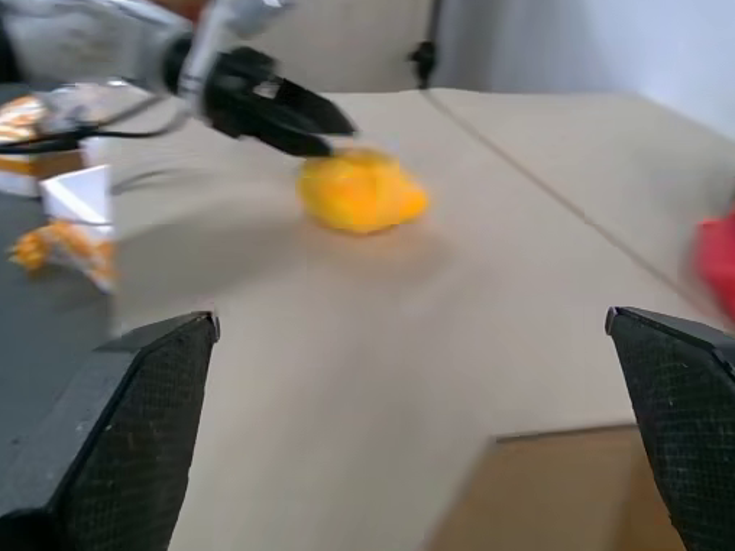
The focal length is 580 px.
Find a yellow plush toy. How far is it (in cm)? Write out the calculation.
Position in the image: (359, 191)
Opposite edges: (305, 205), (411, 178)
Span in the image = √((411 − 305)² + (205 − 178)²) = 109 px
Physical span ≈ 8.8 cm
Depth = focal length × physical span ÷ span in the image = 580 × 8.8 ÷ 109 = 46.8 cm
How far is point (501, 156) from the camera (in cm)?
62.6
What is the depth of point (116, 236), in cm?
42.2
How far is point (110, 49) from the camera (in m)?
0.38
